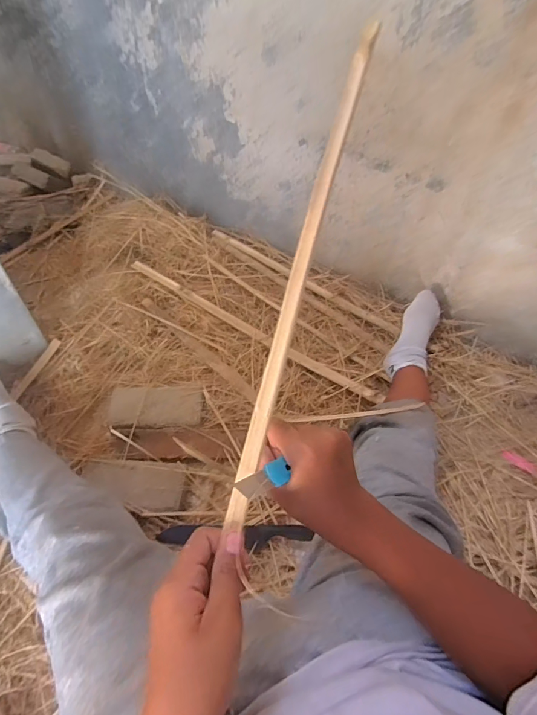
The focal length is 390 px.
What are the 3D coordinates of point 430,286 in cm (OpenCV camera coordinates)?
(43.4, -19.0, 104.3)

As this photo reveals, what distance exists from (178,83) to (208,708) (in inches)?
51.17

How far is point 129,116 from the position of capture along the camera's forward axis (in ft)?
4.13

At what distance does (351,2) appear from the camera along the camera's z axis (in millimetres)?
755

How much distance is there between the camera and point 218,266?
46.35 inches

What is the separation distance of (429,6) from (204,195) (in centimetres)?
77.7

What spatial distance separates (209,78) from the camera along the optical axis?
3.340 feet

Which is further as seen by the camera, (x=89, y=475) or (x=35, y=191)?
(x=35, y=191)

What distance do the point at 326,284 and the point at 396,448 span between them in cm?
64.6

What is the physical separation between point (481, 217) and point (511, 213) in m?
0.06

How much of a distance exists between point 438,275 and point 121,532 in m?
0.92

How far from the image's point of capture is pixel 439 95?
76.5 centimetres

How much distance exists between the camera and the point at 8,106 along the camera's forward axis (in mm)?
1520

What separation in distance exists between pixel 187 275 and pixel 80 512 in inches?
30.30

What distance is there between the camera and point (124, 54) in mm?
1111

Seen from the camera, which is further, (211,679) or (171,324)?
(171,324)

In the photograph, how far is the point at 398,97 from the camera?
2.656 ft

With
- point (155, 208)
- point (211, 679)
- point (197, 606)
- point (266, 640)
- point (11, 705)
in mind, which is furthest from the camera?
point (155, 208)

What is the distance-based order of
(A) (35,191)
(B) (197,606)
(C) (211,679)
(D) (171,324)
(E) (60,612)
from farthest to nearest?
(A) (35,191) > (D) (171,324) > (E) (60,612) > (B) (197,606) > (C) (211,679)

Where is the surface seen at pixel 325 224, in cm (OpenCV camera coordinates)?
(16.4, -38.1, 112.1)

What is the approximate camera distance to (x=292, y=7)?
2.696 ft

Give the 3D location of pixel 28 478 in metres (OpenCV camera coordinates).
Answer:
(-0.401, 0.203, 0.654)
